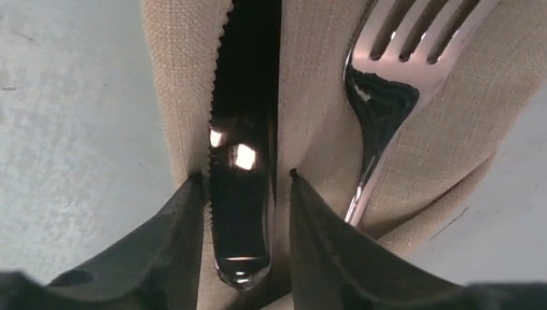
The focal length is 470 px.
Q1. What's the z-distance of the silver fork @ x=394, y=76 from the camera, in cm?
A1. 13.0 cm

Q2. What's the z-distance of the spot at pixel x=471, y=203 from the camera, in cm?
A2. 19.8 cm

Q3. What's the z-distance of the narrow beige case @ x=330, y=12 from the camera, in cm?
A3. 11.3 cm

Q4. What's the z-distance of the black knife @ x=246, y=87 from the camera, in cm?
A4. 11.9 cm

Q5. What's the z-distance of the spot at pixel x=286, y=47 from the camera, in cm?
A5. 11.5 cm

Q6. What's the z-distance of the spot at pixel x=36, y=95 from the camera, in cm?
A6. 11.6 cm

